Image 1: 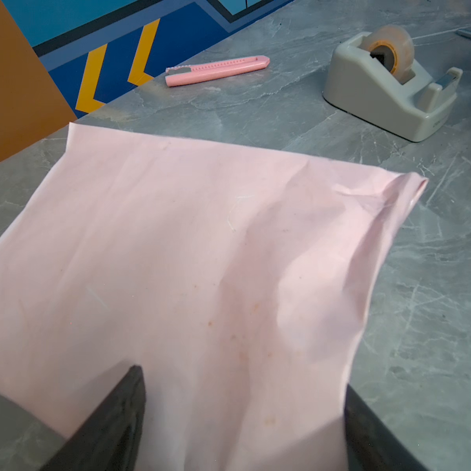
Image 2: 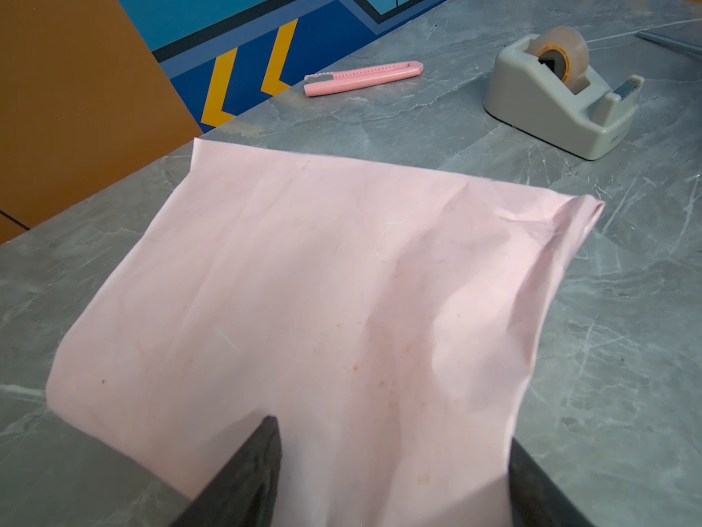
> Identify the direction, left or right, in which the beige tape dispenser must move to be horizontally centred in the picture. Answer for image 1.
left
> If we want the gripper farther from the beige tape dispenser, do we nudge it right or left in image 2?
left
